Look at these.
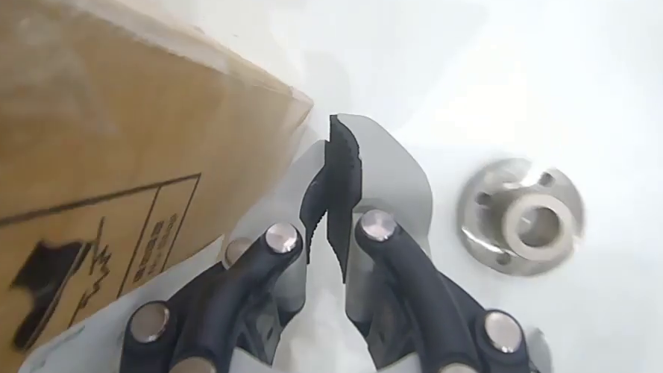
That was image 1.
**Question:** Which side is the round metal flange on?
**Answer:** right

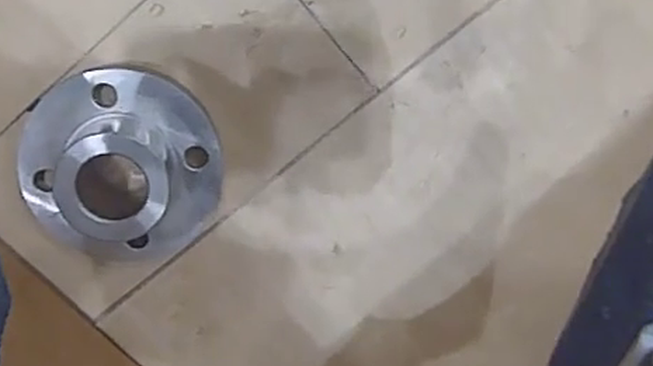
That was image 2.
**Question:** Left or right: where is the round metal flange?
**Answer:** left

